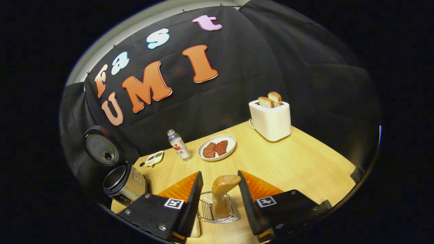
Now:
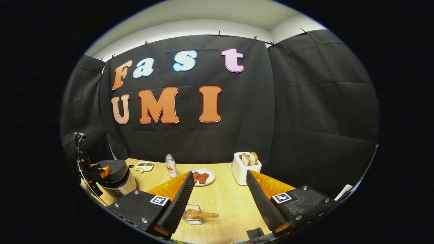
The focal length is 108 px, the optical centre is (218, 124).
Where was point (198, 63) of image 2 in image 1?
[172, 35]
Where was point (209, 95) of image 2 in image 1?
[195, 55]
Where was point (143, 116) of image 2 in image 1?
[134, 104]
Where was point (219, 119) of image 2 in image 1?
[217, 73]
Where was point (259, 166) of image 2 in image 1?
[286, 106]
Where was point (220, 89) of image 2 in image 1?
[206, 46]
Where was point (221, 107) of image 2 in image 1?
[214, 62]
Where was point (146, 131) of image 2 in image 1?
[144, 118]
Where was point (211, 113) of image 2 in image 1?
[205, 70]
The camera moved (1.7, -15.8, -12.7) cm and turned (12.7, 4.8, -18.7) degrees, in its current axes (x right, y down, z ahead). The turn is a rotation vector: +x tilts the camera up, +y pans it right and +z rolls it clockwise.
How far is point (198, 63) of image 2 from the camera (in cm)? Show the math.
Match in image 1: (172, 35)
Lens distortion: too large to triangulate
Estimated depth ≈ 70.6 cm
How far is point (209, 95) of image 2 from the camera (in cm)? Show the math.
Match in image 1: (195, 55)
Lens distortion: too large to triangulate
Estimated depth ≈ 75.6 cm
